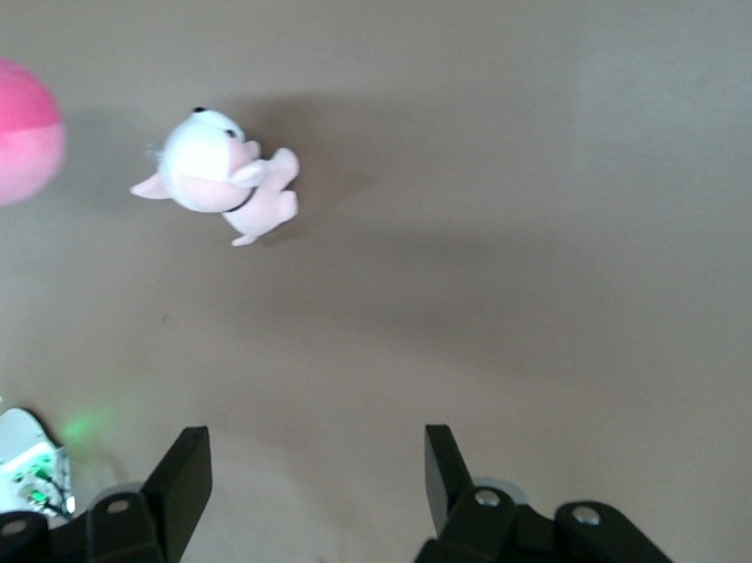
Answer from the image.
What's the distance to the toy at (x=211, y=172) from the camera position (cm)?
=> 53.8
how far should the hand go to the side and up or down to be in front of the toy at (x=211, y=172)
(Unit: cm) Count left and up as positive.
=> [13.3, 10.9]
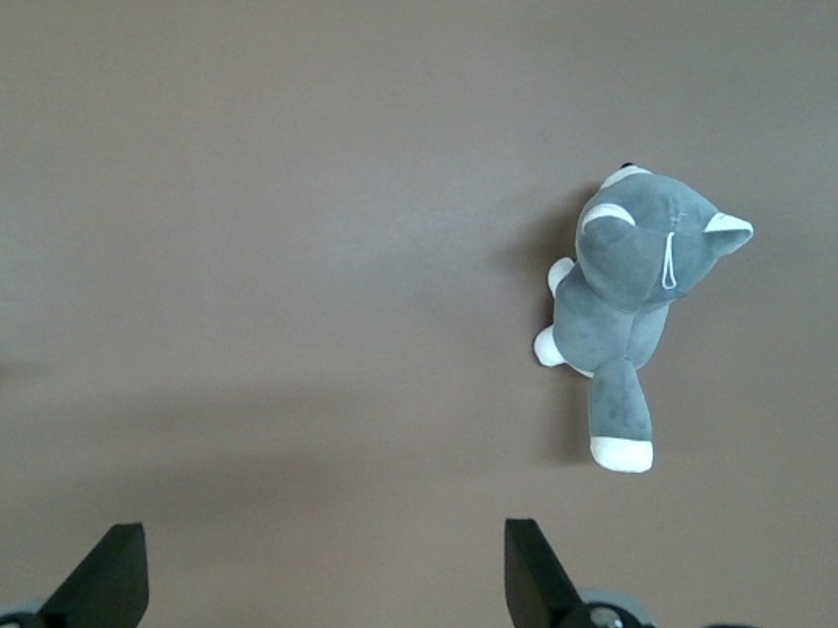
What's the distance to the toy at (x=650, y=236) from the camera position (cm)?
=> 48.7
how far should the hand go to the side and up or down to be in front of the toy at (x=650, y=236)
(Unit: cm) Use signs: + is left and up.
=> [-24.3, 8.0]
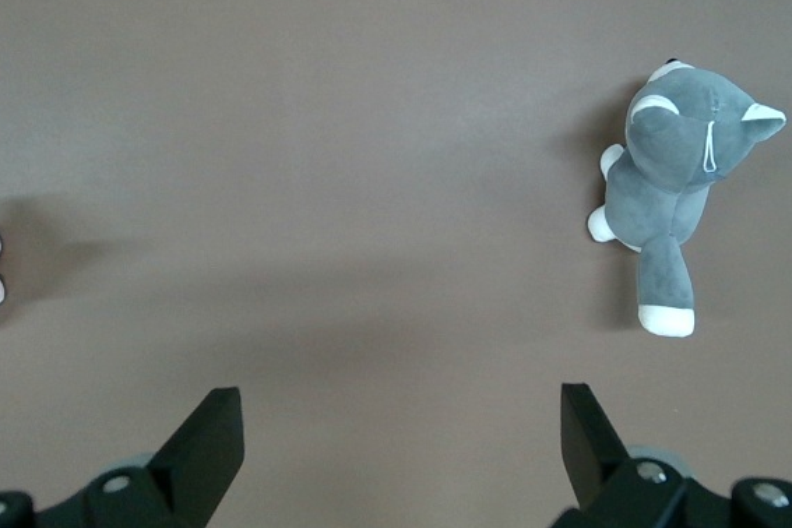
What's the distance to the toy at (x=693, y=125) from the camera position (cm)?
=> 48.0
how far should the hand go to the side and up or down to be in front of the toy at (x=693, y=125)
(Unit: cm) Positive means left and up.
=> [-24.2, 8.6]
